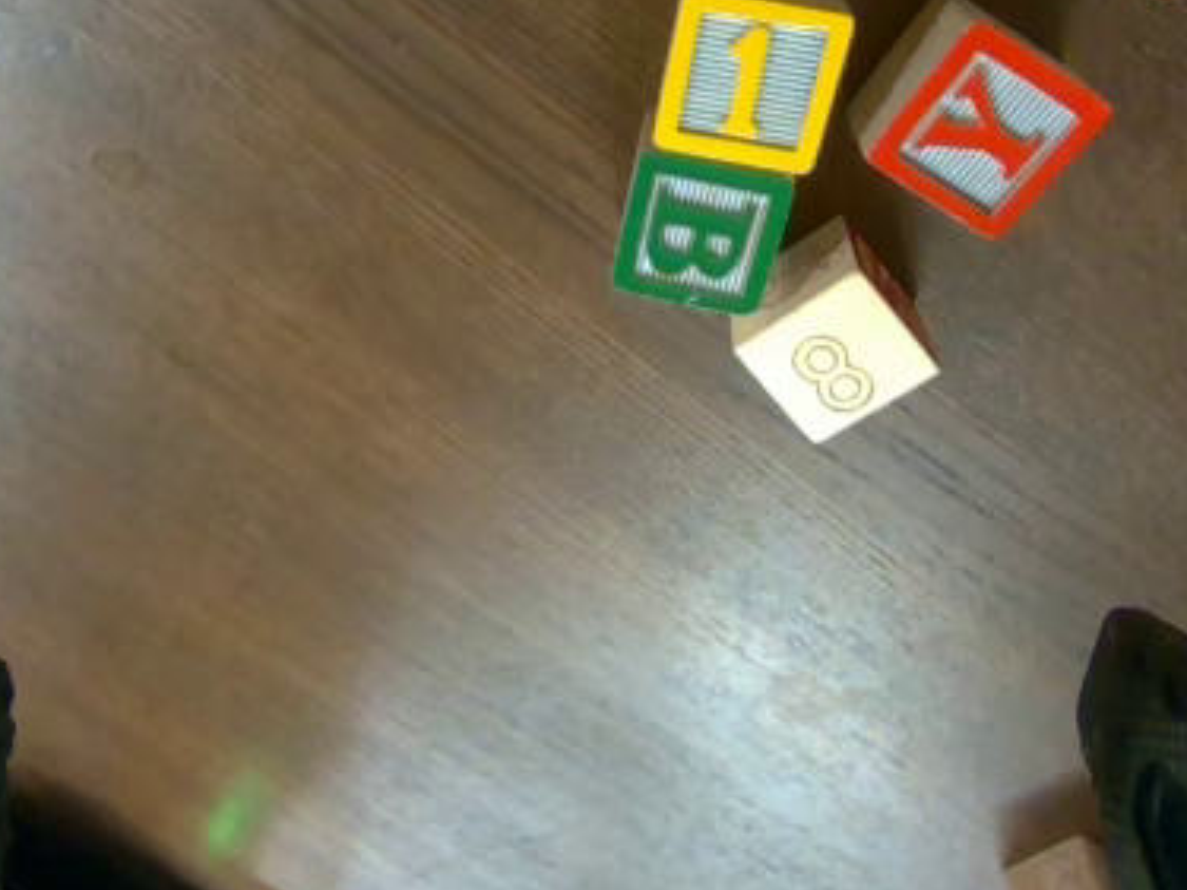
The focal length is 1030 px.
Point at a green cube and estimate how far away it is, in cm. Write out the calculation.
Location: (707, 207)
Opposite edges: (626, 219), (775, 249)
Size in pixels = √((775 - 626)² + (249 - 219)²) = 152 px
Physical size ≈ 2.9 cm
Depth = focal length × physical size / size in pixels = 1030 × 2.9 / 152 = 19.7 cm
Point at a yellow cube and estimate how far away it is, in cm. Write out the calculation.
Location: (761, 26)
Opposite edges: (672, 52), (836, 86)
Size in pixels = √((836 - 672)² + (86 - 52)²) = 167 px
Physical size ≈ 3.0 cm
Depth = focal length × physical size / size in pixels = 1030 × 3.0 / 167 = 18.5 cm
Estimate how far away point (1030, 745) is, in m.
0.29
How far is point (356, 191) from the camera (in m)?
0.24
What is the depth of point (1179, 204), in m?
0.21
